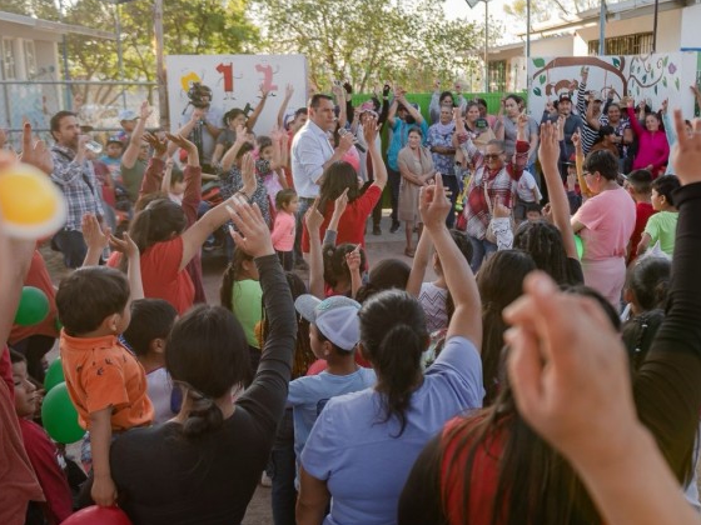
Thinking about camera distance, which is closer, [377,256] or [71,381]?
[71,381]

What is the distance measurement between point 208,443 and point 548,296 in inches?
68.4

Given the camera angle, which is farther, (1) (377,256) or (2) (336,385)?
(1) (377,256)

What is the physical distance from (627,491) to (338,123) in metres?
11.0

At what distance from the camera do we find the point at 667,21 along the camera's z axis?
19.2m

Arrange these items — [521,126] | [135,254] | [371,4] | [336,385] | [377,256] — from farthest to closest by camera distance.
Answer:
[371,4] → [377,256] → [521,126] → [135,254] → [336,385]

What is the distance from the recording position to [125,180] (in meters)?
8.80

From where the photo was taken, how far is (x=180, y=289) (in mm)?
4093

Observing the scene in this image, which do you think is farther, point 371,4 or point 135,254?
point 371,4

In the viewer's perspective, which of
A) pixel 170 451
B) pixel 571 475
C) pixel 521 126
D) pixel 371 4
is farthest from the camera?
pixel 371 4

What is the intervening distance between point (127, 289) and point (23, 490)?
2.33ft

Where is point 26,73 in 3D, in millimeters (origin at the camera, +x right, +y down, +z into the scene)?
(-8501, -4994, 21483)

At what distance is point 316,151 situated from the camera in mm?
7356

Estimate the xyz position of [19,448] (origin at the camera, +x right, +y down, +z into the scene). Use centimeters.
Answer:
(-96, 54, 235)

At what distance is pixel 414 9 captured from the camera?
29.4 m

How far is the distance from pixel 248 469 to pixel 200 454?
0.16 meters

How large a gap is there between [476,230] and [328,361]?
4.28 m

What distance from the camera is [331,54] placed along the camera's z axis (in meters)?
29.3

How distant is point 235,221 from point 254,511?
2259 mm

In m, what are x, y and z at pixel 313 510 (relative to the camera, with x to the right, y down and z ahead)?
(-0.11, 0.77, 2.46)

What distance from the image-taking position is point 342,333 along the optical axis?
2790 mm

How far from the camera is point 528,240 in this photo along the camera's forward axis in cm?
363

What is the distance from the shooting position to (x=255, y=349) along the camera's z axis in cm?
424
